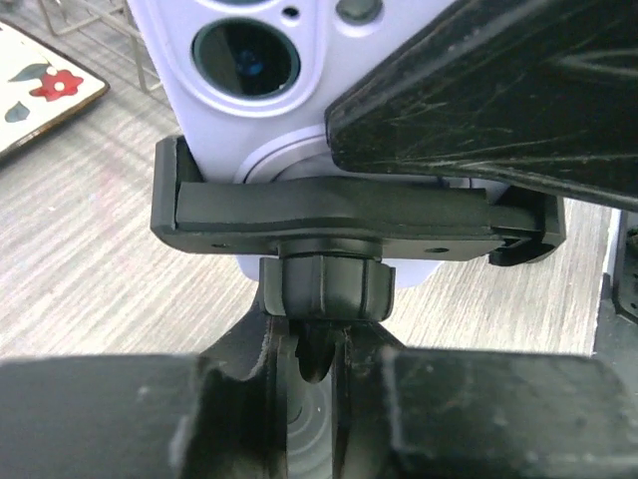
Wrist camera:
depth of the surface at 596,220: 17.2 inches
depth of the surface at 307,335: 3.8 inches
depth of the surface at 160,183: 3.2 inches
